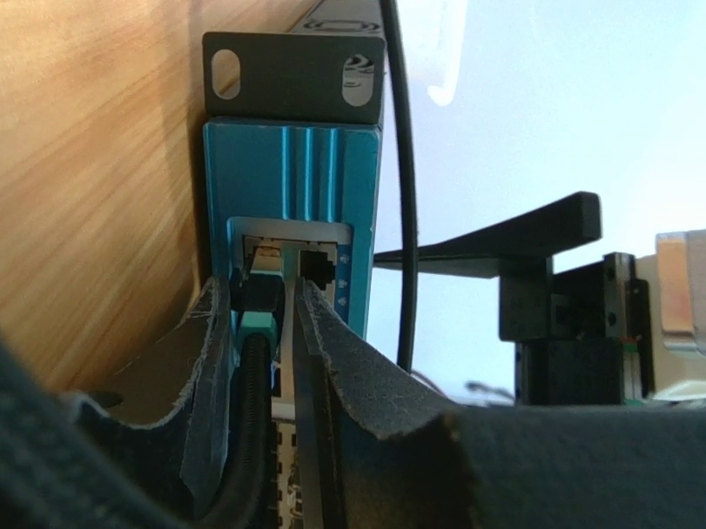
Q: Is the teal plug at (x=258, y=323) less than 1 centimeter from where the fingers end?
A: No
